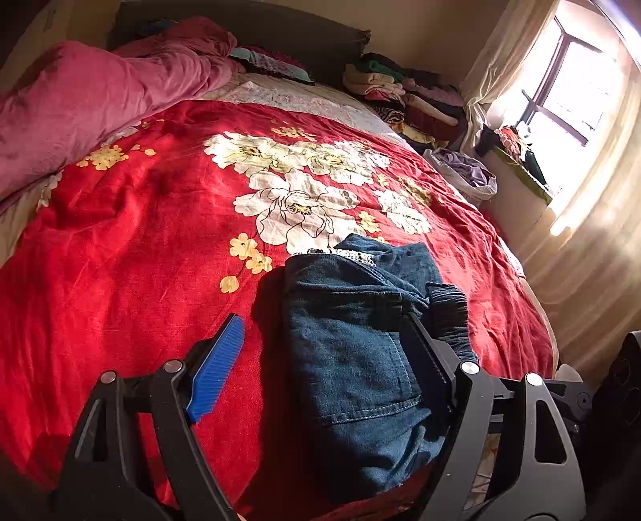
> Let me know the depth of pixel (x=410, y=404).
approx. 14.0 centimetres
> How far away from the viewer does the red flowered bedspread at (x=140, y=249) sit?
approx. 18.3 centimetres
